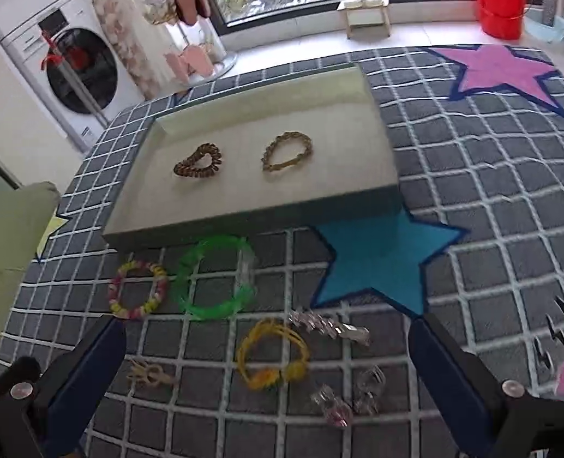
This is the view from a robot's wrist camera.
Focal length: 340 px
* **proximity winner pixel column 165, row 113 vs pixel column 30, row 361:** pixel column 30, row 361
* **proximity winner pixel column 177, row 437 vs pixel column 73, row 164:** pixel column 177, row 437
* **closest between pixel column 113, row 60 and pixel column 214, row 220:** pixel column 214, row 220
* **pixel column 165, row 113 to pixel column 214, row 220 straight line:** 239 millimeters
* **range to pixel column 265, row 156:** 338 millimeters
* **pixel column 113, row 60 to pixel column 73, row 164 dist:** 886 millimeters
